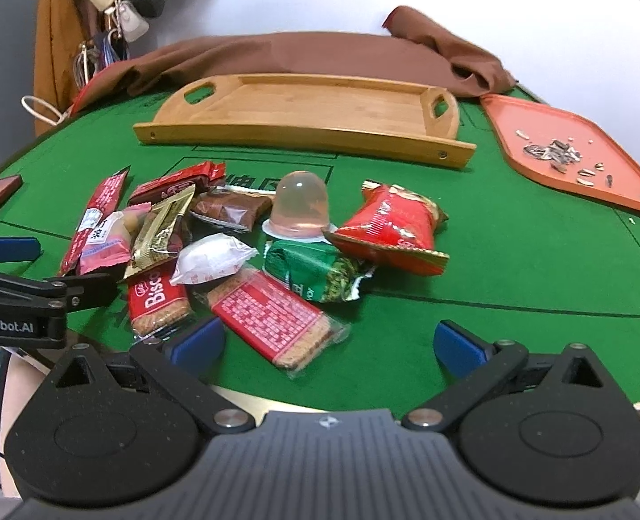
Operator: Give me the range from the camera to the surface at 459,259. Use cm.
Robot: approximately 20.1 cm
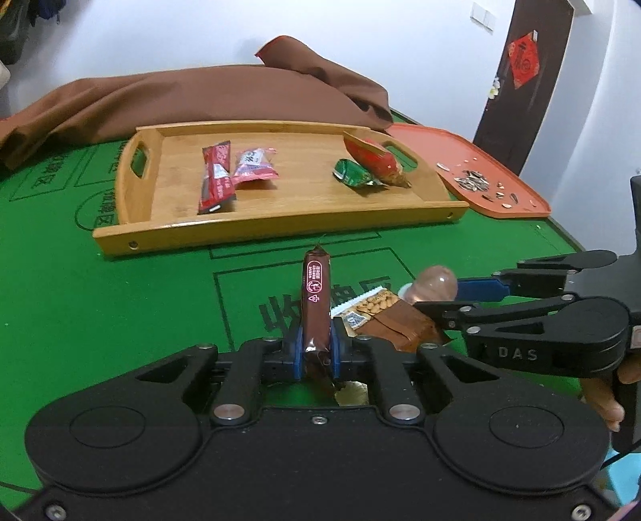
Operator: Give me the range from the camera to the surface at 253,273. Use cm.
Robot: approximately 21.8 cm
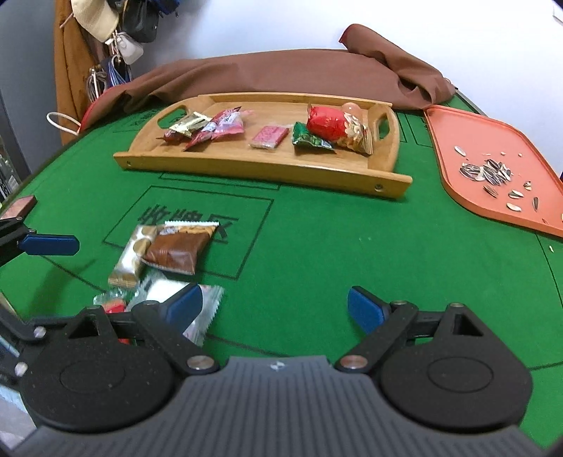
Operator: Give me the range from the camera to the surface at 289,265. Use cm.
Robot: approximately 19.7 cm
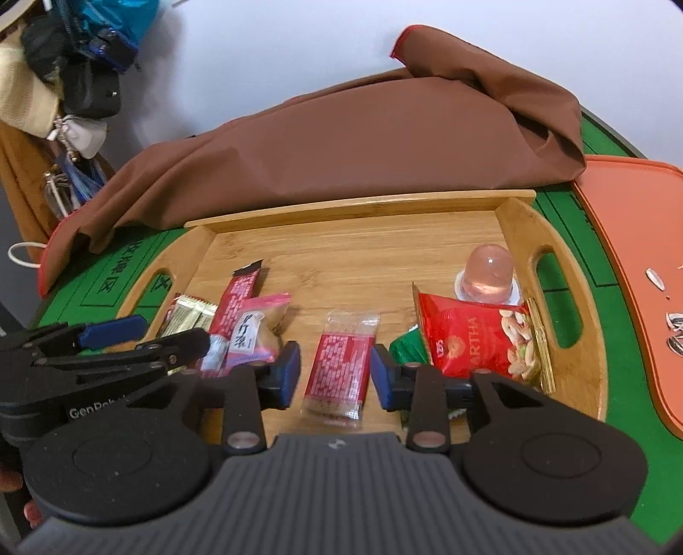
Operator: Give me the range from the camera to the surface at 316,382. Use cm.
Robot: approximately 18.5 cm
